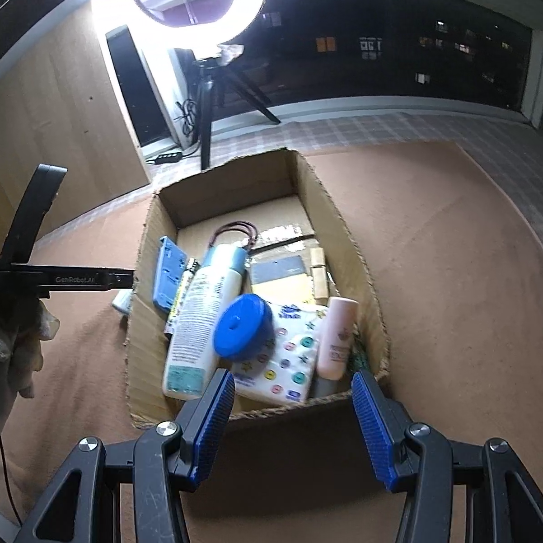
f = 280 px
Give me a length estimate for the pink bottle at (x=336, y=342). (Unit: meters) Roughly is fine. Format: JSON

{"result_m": 0.05}

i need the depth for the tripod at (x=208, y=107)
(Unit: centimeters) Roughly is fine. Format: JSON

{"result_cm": 35}

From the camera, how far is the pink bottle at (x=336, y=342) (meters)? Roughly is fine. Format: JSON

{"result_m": 0.18}

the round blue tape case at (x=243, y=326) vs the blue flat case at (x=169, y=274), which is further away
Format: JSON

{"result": "blue flat case"}

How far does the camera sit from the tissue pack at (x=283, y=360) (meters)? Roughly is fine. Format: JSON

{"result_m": 0.18}

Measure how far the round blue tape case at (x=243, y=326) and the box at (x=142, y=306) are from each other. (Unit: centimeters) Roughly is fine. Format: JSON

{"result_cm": 9}

